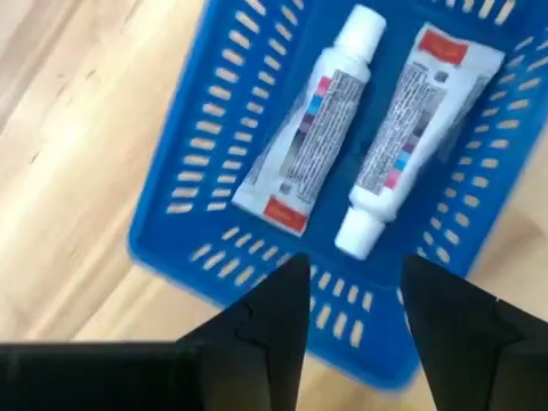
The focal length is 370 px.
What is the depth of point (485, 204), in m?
0.115
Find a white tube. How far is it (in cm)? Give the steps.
Pixel: (452, 66)
Endpoints: (364, 259), (463, 41)
Size in pixels = sqrt((463 - 364)**2 + (259 - 41)**2) = 239 px
Physical size ~ 9.9 cm
Distance = focal length * physical size / size in pixels = 370 * 9.9 / 239 = 15.3 cm
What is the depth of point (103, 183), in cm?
19.9
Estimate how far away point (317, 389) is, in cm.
18.6
